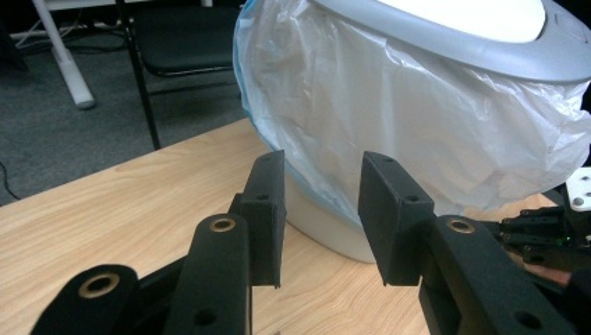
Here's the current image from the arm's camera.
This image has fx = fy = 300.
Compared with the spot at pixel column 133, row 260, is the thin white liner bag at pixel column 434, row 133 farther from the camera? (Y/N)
N
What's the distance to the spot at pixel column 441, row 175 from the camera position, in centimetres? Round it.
19 cm
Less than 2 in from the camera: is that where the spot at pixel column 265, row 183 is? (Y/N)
N
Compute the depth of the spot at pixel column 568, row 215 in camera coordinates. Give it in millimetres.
257 mm
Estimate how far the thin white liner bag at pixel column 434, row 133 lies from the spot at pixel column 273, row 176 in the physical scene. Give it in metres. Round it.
0.12 m
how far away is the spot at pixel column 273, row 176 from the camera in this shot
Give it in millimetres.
88 mm
